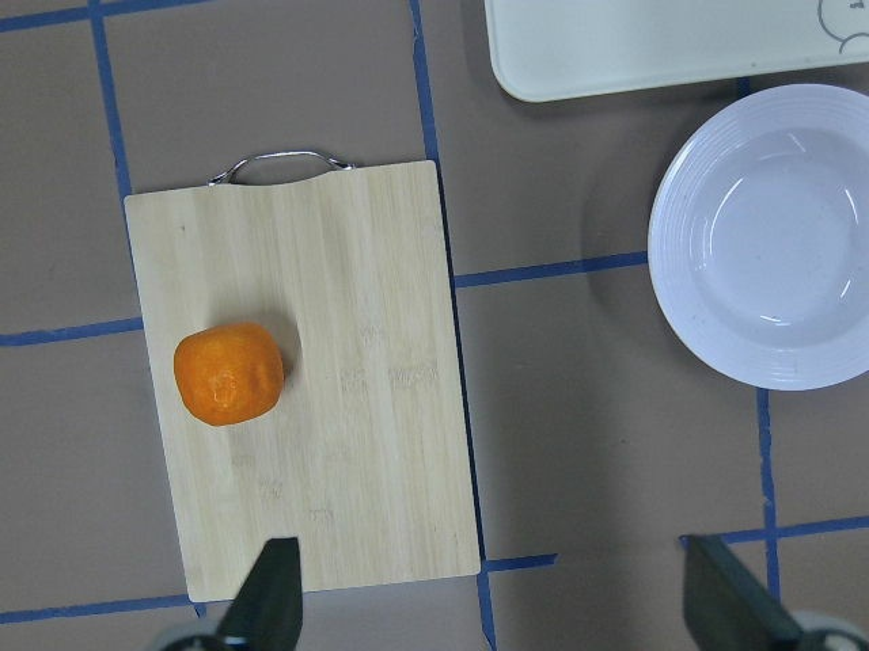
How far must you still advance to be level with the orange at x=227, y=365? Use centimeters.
27.4
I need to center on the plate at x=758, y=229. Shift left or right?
right
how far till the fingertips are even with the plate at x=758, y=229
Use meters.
0.333
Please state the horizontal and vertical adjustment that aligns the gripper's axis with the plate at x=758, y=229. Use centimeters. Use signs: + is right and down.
23.4, -9.8
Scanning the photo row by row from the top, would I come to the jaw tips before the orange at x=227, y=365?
no
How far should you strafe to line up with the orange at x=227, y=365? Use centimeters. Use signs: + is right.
-15.8
